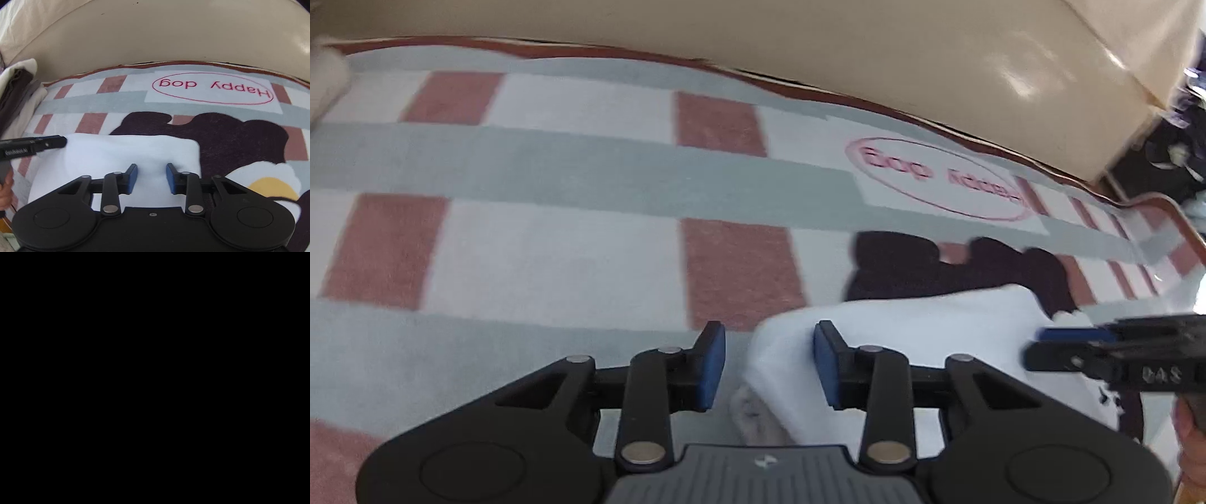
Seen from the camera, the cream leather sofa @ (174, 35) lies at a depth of 31.1cm.
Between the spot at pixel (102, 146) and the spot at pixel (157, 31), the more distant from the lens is the spot at pixel (157, 31).
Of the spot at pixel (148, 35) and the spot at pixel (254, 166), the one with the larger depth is the spot at pixel (148, 35).
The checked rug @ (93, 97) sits 33.4cm from the camera.
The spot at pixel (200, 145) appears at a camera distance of 21.7cm.
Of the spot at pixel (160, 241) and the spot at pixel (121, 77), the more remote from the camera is the spot at pixel (121, 77).
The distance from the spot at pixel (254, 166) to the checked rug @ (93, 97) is 37.0cm.
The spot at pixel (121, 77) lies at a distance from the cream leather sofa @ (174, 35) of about 18.4cm.
